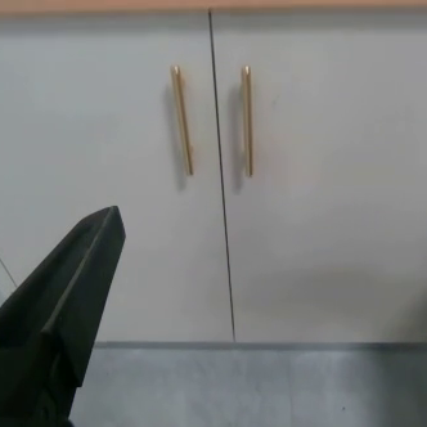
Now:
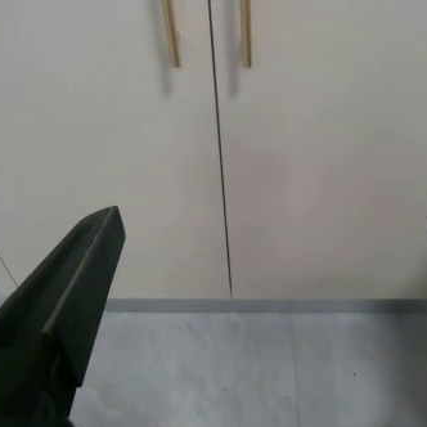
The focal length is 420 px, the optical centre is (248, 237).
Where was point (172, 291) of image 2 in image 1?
[182, 335]
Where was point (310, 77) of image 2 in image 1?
[303, 177]
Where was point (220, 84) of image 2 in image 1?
[226, 181]
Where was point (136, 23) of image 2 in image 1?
[157, 138]
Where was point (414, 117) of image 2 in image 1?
[392, 206]
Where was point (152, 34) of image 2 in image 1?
[170, 145]
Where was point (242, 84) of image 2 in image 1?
[245, 183]
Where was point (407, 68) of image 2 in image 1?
[384, 171]
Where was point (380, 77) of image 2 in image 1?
[361, 177]
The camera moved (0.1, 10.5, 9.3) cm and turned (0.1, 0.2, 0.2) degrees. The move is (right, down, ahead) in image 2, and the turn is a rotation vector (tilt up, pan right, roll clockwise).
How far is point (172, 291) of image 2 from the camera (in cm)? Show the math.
Same point in image 1: (182, 335)
Lens distortion: small
Corrected for the turn = (182, 335) rotated by (-0.1, -0.2, -0.2) degrees = (181, 336)
Disparity in y = 336 − 291 = 45 px
Pixels from centre = 336 − 237 = 99 px
Depth = (focal length × move down − pixels from centre × move ahead) ÷ disparity = (420 × 10.5 − 99 × 9.3) ÷ 45 = (4410 − 920.7) ÷ 45 = 3489.3 ÷ 45 = 77.5 cm
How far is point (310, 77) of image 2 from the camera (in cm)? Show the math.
Same point in image 1: (303, 177)
Lens distortion: small
Corrected for the turn = (303, 177) rotated by (-0.1, -0.2, -0.2) degrees = (301, 178)
Disparity in y = 178 − 77 = 101 px
Pixels from centre = 178 − 237 = -59 px
Depth = (focal length × move down − pixels from centre × move ahead) ÷ disparity = (420 × 10.5 − (-59) × 9.3) ÷ 101 = (4410 − (-548.7)) ÷ 101 = 4958.7 ÷ 101 = 49.1 cm
